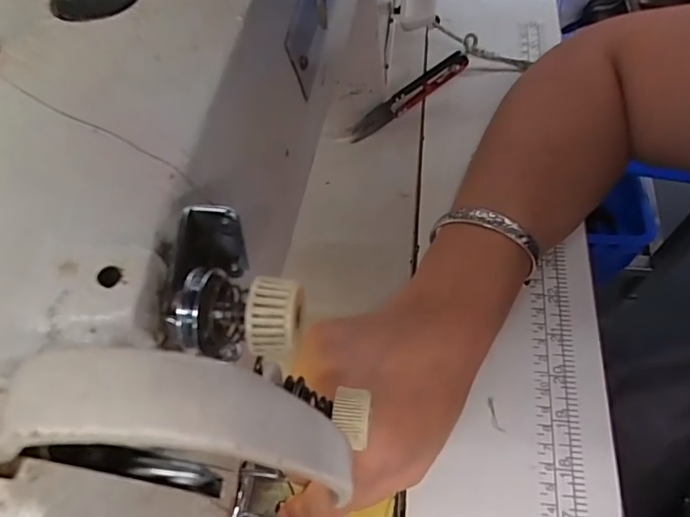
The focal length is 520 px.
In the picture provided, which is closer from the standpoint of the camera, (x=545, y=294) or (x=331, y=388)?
(x=331, y=388)

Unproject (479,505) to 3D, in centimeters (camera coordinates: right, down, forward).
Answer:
(7.1, 12.9, 27.0)

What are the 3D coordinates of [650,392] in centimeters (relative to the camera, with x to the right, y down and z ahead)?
(26.1, 11.5, 43.7)

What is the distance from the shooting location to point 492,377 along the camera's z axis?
11.78 inches

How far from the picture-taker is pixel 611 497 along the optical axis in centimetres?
26.7

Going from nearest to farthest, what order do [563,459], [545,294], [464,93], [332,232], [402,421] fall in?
[402,421], [563,459], [545,294], [332,232], [464,93]

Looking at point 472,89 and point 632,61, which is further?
point 472,89

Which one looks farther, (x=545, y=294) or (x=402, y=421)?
(x=545, y=294)

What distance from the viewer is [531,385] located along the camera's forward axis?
297 millimetres

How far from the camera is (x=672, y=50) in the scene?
28.4 centimetres

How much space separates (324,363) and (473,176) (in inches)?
5.87

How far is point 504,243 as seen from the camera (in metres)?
0.277

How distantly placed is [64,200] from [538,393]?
0.879 feet

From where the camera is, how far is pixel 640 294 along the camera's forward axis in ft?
3.372

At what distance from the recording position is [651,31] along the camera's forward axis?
0.301m

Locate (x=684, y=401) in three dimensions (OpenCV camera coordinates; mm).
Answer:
(284, 120, 425)

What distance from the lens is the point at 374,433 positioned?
8.56 inches

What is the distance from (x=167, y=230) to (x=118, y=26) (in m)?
0.054

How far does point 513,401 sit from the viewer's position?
0.293m

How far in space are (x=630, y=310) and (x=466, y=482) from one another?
93.2 cm

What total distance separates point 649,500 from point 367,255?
0.278 meters

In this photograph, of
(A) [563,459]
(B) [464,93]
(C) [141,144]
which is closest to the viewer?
(C) [141,144]

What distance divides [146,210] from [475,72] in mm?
369
